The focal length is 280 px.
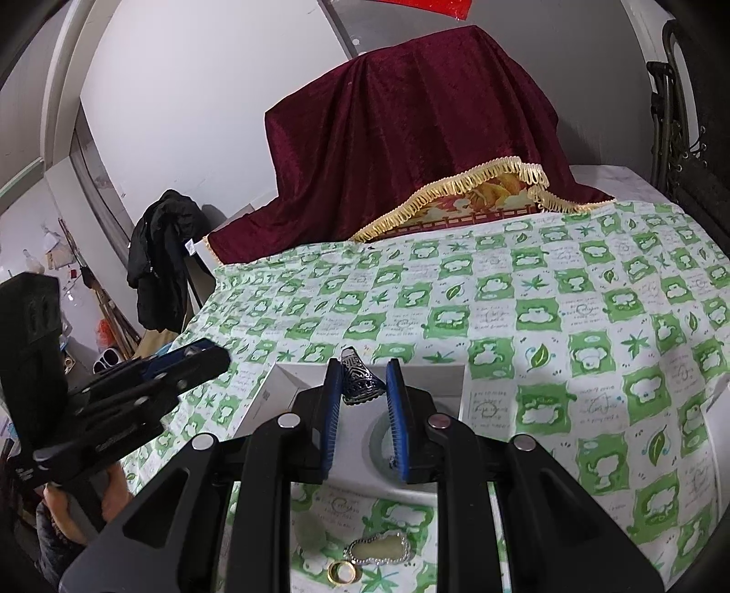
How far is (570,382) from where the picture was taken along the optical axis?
16.6 cm

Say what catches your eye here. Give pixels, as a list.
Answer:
- patterned ring [359, 381]

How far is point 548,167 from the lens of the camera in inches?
11.97

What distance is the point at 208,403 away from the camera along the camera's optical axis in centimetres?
31.9

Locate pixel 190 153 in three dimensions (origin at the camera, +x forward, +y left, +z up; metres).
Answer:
(0.843, 0.683, 0.572)

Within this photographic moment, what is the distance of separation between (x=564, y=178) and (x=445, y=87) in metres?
0.217

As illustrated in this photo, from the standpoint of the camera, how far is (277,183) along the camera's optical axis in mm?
468

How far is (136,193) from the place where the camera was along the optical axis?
1.101 meters

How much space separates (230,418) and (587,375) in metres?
0.362

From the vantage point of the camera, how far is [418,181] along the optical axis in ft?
1.291

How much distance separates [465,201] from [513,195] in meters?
0.080

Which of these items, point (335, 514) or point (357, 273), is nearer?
point (335, 514)

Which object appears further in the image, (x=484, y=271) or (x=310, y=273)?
(x=310, y=273)

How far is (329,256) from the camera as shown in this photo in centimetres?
50.5

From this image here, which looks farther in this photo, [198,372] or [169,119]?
[169,119]

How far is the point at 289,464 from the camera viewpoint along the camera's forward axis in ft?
0.209

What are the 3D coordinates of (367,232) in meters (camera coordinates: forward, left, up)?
(0.491, -0.007, 0.118)

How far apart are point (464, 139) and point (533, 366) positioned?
301mm
